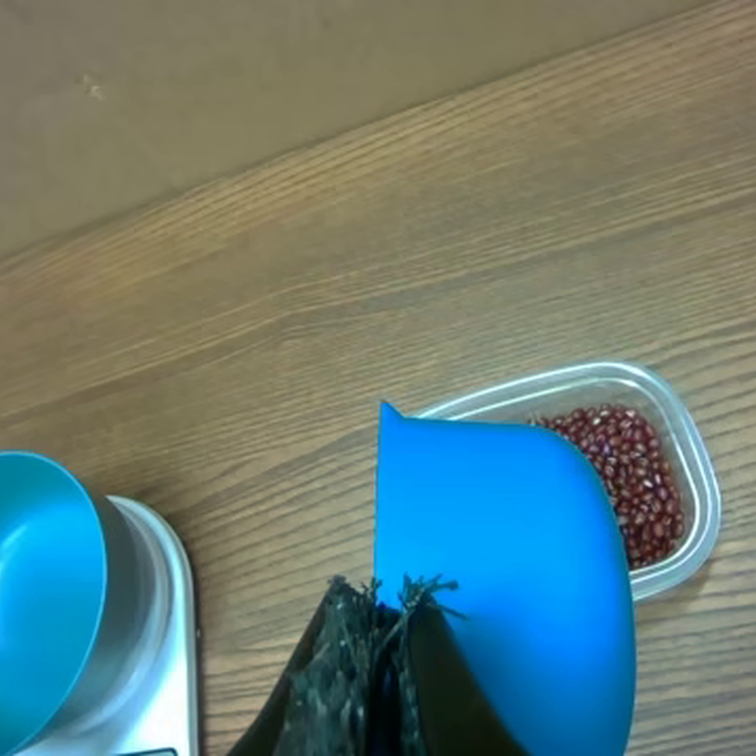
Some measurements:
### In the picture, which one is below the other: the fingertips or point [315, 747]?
point [315, 747]

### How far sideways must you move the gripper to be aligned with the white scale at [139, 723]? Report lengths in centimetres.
left 15.3

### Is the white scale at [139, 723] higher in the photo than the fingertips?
no

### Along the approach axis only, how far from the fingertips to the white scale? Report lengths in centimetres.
20.4

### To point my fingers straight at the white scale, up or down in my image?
down

